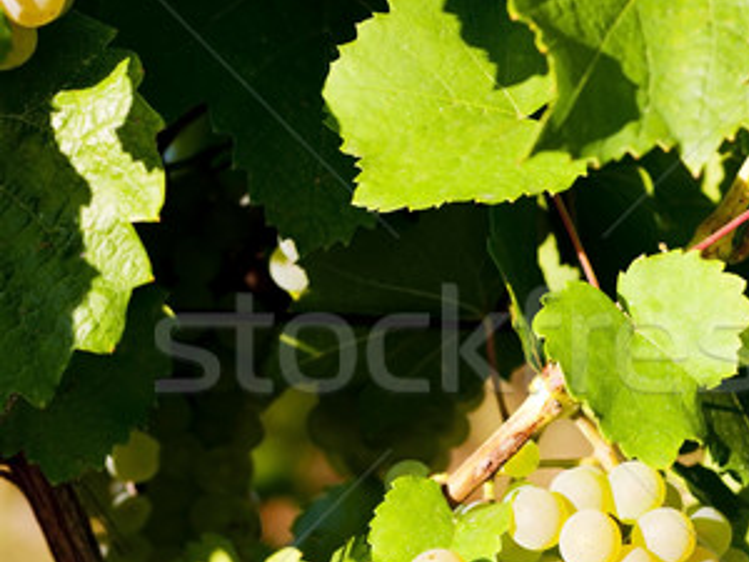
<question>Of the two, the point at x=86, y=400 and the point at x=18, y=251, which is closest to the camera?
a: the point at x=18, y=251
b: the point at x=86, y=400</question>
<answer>a</answer>
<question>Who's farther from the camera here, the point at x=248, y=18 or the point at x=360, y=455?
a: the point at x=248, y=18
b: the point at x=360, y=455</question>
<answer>b</answer>
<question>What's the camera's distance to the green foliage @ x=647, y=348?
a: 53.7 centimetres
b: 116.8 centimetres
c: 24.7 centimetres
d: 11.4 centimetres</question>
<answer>a</answer>
